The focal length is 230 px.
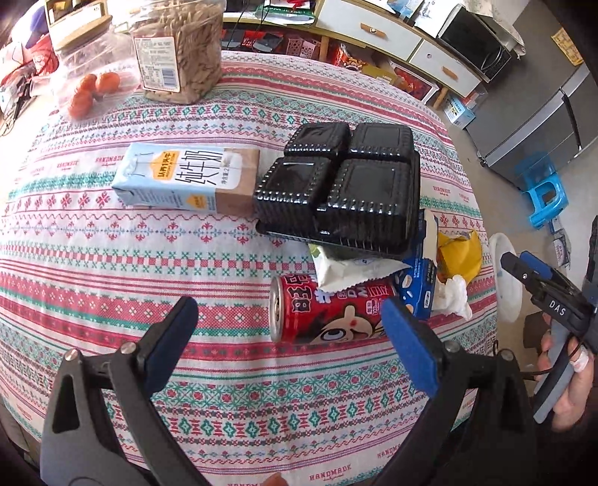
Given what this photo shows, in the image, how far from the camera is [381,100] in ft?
1.034

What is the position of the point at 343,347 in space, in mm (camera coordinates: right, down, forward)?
(46, 94, 174)

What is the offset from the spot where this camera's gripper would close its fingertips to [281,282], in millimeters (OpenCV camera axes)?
(-4, -5, 12)

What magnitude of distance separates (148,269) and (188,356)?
0.244ft

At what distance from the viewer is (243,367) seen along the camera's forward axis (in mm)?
148

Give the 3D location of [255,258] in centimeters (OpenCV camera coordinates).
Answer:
(-2.7, 1.9, 18.2)

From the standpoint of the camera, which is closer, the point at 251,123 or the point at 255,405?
the point at 255,405

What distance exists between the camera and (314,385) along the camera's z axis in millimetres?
157

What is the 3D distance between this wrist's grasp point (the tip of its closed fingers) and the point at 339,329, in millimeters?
41

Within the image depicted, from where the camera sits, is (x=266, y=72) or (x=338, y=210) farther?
(x=266, y=72)

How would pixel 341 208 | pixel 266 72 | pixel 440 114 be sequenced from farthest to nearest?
1. pixel 440 114
2. pixel 266 72
3. pixel 341 208

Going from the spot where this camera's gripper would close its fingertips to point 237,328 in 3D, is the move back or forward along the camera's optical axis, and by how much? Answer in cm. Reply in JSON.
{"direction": "forward", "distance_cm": 2.8}

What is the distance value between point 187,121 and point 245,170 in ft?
0.397

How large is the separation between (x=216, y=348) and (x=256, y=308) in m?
0.044

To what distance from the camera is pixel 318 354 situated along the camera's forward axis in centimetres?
16.8

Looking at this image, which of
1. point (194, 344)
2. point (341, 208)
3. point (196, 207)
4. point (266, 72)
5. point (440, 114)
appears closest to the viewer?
point (341, 208)

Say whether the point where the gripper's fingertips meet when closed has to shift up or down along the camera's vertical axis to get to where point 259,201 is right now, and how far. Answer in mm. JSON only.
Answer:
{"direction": "up", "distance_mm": 57}

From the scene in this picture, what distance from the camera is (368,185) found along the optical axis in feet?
0.399

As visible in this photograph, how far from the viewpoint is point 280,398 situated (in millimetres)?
147

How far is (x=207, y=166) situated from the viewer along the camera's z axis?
0.510ft

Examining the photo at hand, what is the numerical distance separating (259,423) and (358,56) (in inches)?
47.76

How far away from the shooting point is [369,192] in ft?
0.389

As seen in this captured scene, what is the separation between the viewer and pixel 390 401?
6.36 inches

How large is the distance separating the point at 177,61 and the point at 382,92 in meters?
0.334

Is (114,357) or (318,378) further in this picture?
(318,378)

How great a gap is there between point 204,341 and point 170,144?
18.6 centimetres

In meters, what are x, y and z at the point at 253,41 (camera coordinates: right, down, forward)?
(-0.141, -0.774, 0.670)
